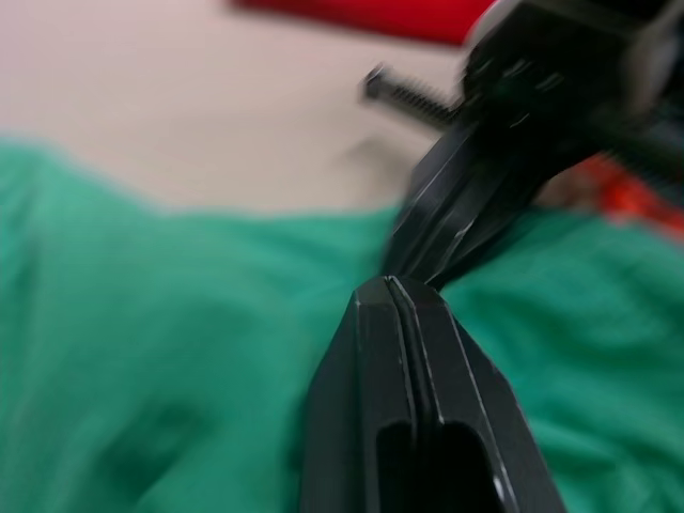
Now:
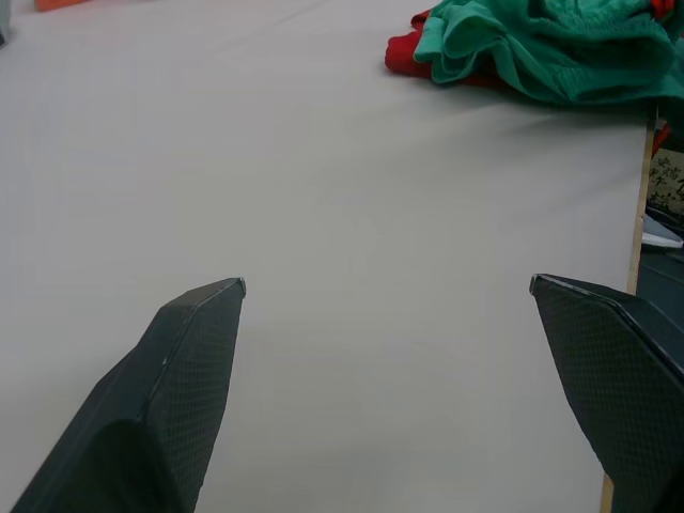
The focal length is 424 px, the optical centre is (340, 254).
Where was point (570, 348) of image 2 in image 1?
on the gripper
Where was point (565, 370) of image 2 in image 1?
on the gripper
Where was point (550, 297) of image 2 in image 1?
on the gripper
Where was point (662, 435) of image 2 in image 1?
on the gripper
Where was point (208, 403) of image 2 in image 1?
on the gripper
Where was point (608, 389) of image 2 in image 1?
on the gripper
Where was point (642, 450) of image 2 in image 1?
on the gripper
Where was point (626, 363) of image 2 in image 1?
on the gripper
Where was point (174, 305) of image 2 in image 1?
on the gripper
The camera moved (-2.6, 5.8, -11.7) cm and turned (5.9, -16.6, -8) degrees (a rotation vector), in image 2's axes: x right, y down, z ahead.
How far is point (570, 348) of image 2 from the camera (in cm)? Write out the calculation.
Same point in image 1: it moves with the camera, so can't triangulate
Estimated depth: about 8.4 cm
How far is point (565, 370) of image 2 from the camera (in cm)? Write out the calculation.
Same point in image 1: it moves with the camera, so can't triangulate
Estimated depth: about 8.6 cm
